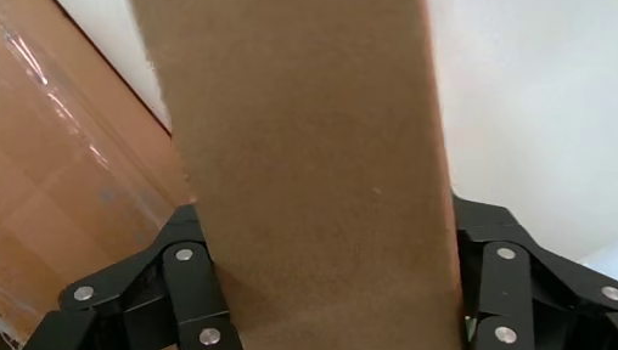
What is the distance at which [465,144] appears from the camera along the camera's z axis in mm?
379

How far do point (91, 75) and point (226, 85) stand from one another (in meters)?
0.245

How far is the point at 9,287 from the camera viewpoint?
0.593ft

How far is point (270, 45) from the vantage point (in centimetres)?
10.2

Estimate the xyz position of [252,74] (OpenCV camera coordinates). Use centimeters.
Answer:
(-1.1, -2.0, 10.4)

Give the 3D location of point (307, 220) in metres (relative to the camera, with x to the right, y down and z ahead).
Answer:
(0.000, 0.010, 0.116)

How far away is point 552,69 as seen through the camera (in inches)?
14.05

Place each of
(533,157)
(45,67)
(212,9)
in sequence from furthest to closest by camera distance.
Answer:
(533,157) → (45,67) → (212,9)

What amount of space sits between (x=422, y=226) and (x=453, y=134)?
0.900 ft

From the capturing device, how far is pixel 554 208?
0.406 m

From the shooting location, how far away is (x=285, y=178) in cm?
11.2

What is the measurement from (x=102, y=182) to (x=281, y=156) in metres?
0.184

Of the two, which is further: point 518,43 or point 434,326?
point 518,43

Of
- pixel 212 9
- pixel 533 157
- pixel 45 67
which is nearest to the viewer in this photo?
pixel 212 9

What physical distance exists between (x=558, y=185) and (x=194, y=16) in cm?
36.4

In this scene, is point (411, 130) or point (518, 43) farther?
point (518, 43)

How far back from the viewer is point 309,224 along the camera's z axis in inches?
4.58

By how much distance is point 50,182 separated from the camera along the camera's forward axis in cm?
23.0

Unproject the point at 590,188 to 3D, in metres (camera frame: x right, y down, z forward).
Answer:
(0.211, 0.011, 0.398)

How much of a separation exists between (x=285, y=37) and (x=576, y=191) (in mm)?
363

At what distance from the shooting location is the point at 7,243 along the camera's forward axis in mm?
191

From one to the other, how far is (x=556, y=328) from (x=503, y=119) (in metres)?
0.278

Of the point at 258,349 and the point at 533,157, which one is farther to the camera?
the point at 533,157
